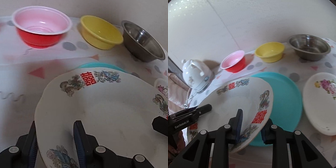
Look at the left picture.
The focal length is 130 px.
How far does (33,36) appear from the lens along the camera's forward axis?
19.8cm

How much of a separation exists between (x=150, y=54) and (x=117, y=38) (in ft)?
0.33

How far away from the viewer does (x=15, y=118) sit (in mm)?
149

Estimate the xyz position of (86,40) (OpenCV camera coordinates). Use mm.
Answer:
(8, -106, 311)

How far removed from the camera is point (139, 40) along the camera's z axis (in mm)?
425

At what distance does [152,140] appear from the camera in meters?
0.15

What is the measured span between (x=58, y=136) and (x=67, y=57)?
0.596 ft

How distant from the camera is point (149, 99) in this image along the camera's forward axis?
179 millimetres

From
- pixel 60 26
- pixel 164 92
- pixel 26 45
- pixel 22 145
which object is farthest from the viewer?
pixel 164 92

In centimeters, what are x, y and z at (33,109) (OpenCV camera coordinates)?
(-6.8, 3.4, 16.8)

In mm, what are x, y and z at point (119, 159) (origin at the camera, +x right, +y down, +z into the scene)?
(26, 48, 74)

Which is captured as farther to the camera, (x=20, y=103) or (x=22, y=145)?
(x=20, y=103)

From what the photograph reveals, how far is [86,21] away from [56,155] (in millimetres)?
319

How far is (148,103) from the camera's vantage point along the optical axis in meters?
0.18

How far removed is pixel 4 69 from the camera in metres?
0.18

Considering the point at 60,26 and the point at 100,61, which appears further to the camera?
the point at 100,61

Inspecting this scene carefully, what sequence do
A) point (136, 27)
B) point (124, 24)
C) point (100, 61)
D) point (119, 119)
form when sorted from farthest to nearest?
point (136, 27) > point (124, 24) > point (100, 61) > point (119, 119)

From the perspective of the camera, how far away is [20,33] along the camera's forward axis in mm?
204

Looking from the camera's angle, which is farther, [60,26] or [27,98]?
[60,26]

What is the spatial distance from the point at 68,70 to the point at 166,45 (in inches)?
42.83

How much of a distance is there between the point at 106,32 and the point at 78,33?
0.08 m

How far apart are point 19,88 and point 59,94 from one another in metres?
0.08

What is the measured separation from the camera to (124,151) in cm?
14.0
